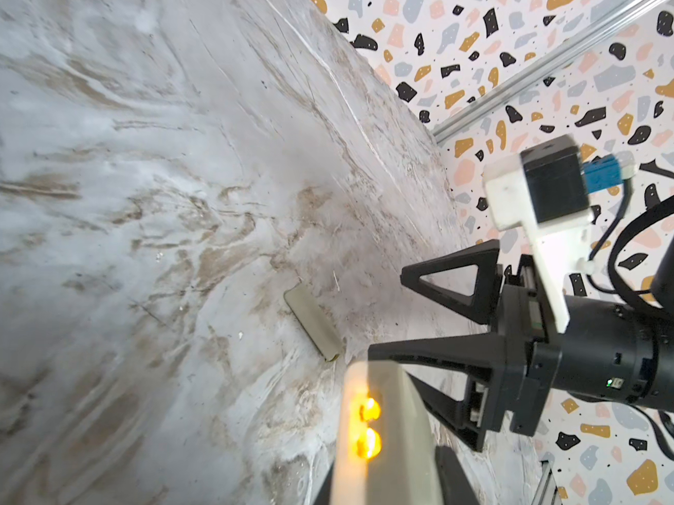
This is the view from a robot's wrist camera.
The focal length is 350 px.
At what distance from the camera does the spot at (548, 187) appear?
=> 15 cm.
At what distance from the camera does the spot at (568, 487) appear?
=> 59 cm.
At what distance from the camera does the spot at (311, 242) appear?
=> 30 cm.
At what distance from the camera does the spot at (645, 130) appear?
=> 60 cm.
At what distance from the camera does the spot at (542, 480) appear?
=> 54 cm.
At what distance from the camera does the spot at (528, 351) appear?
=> 16 cm.
